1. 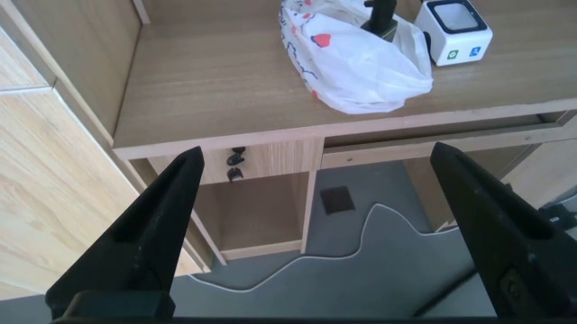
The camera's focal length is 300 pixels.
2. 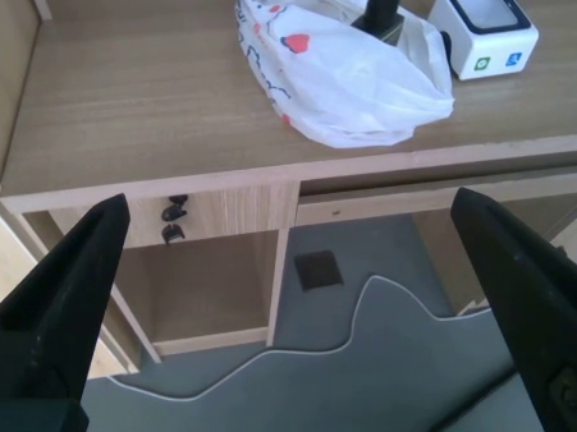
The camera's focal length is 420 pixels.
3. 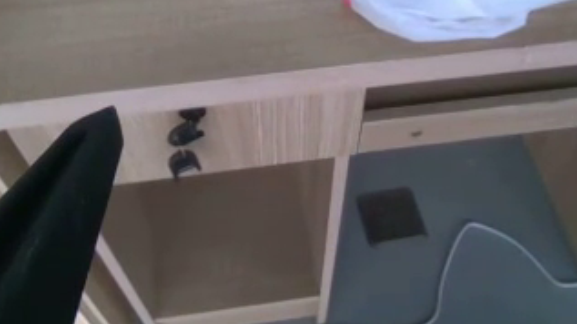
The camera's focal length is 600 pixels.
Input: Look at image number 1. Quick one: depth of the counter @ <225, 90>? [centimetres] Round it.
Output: 49
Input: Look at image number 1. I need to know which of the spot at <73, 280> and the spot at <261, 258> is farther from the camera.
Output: spot at <261, 258>
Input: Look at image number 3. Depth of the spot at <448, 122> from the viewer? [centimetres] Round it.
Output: 55
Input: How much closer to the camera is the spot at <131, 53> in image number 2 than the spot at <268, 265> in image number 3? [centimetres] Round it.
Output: 42
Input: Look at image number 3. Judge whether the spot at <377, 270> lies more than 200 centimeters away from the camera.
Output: No
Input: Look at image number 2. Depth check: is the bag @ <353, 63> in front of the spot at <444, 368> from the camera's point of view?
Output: Yes
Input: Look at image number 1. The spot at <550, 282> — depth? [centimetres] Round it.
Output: 7
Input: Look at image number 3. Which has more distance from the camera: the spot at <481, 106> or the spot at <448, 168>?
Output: spot at <448, 168>
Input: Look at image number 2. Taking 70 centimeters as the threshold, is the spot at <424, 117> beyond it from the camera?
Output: No
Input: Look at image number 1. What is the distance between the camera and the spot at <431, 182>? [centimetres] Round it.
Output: 107
